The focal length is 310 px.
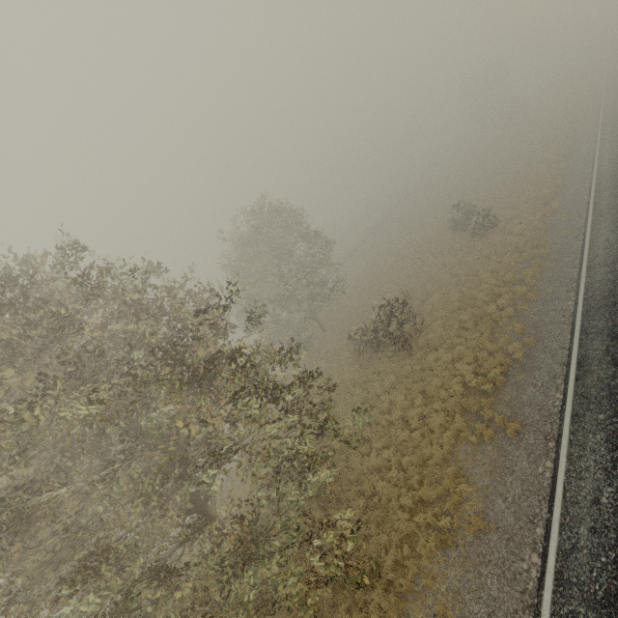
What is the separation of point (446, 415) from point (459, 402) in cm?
88

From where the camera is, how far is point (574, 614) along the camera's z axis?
7395 mm

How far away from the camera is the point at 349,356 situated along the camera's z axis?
24.3 meters

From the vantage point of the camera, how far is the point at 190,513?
432 inches

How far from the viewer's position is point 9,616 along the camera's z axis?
602 centimetres

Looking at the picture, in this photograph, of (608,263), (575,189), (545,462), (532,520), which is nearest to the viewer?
(532,520)

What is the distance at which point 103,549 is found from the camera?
702cm

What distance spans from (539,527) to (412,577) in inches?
168

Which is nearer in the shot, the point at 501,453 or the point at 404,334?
the point at 501,453

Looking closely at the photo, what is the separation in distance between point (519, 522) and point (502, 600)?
2.13 metres

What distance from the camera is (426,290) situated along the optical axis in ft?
83.4

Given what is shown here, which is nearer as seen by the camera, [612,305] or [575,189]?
[612,305]

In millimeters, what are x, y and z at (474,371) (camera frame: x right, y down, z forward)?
(8353, 3142, 15586)

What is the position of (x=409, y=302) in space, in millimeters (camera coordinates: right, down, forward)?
(8332, -518, 25516)

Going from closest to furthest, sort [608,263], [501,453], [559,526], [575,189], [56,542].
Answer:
[56,542], [559,526], [501,453], [608,263], [575,189]

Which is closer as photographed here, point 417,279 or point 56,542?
point 56,542

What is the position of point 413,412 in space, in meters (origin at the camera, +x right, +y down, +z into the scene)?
(5.21, 5.17, 15.38)
